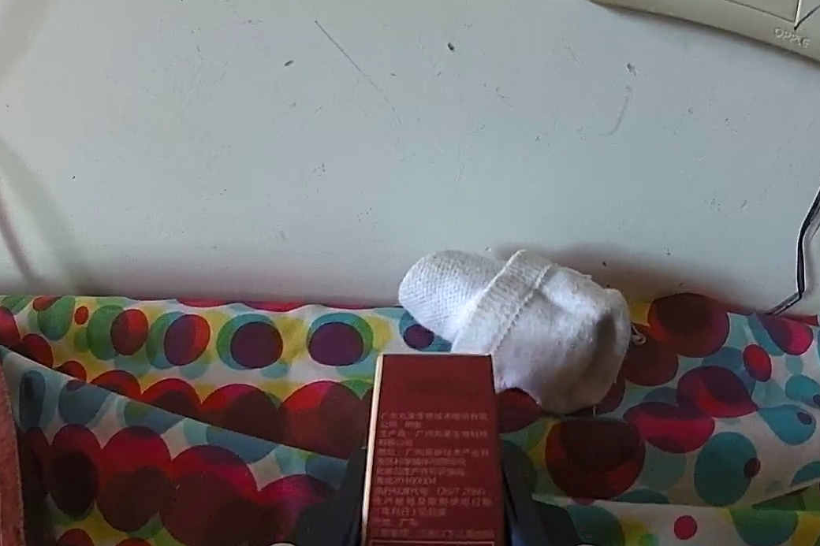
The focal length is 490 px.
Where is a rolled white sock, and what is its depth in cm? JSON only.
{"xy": [534, 333], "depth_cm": 13.4}
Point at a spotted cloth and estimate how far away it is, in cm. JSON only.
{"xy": [797, 500], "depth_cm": 12.4}
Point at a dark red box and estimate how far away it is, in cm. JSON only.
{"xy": [432, 484], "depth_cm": 9.4}
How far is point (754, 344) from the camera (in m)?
0.17
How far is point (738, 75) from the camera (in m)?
0.11
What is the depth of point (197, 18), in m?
0.11
